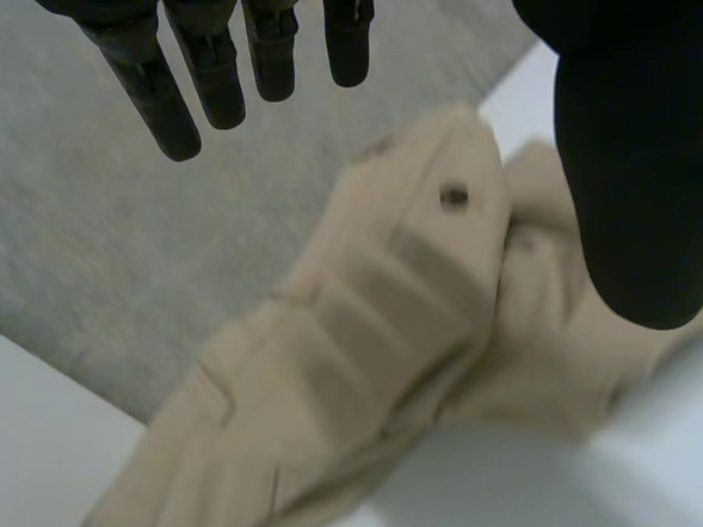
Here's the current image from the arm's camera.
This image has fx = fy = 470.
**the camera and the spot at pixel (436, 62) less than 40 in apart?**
Yes

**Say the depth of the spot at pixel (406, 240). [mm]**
244 mm

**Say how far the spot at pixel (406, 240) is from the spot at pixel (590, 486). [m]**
0.134 m

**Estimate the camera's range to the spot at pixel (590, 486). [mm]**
178 mm

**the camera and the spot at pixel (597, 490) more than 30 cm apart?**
No

